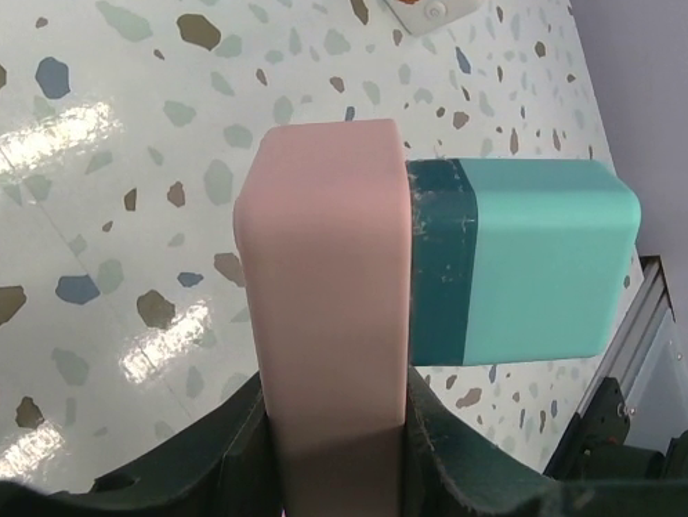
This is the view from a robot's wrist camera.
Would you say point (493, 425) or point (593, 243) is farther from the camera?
Point (493, 425).
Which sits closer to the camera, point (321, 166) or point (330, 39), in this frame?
Point (321, 166).
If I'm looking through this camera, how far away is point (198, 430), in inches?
3.7 inches.
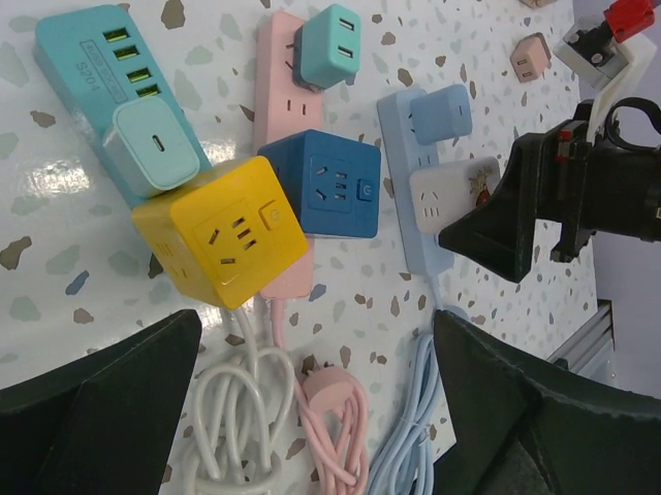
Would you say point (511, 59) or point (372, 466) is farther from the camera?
Point (511, 59).
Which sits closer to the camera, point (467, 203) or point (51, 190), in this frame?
Point (51, 190).
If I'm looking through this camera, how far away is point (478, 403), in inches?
4.0 inches.
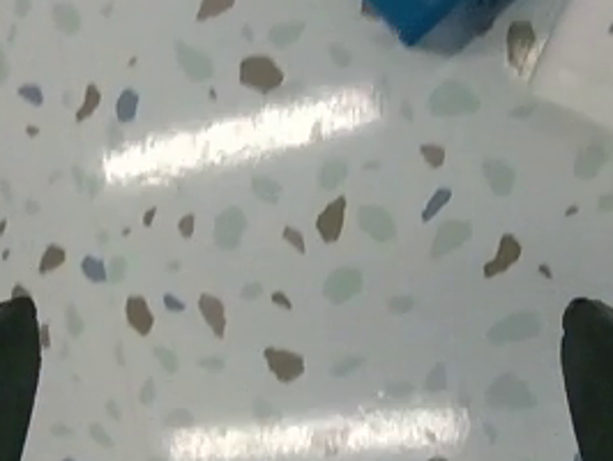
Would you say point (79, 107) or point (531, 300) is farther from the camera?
Point (79, 107).
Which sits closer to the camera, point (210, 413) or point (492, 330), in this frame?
Point (492, 330).
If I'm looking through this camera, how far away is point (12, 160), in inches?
17.9 inches.
